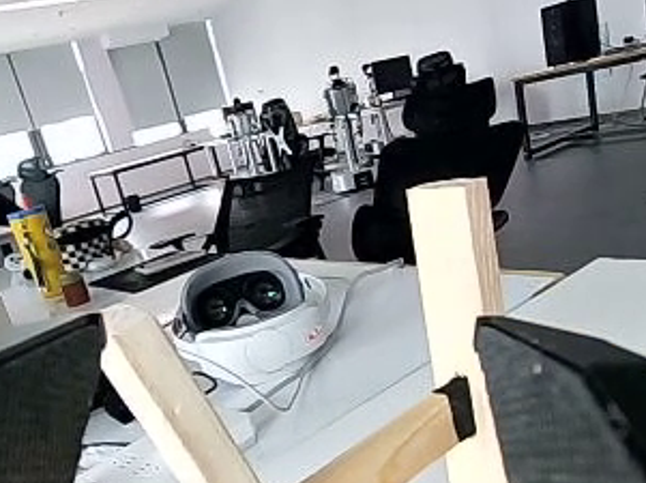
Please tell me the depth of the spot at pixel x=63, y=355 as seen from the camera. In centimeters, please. 7.9
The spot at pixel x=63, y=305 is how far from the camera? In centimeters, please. 135.0
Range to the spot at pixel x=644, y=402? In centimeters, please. 6.5
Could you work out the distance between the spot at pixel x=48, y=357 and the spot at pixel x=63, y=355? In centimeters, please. 0.4
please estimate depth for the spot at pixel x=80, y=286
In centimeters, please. 134.4
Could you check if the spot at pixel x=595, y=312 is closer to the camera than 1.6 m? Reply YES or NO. YES
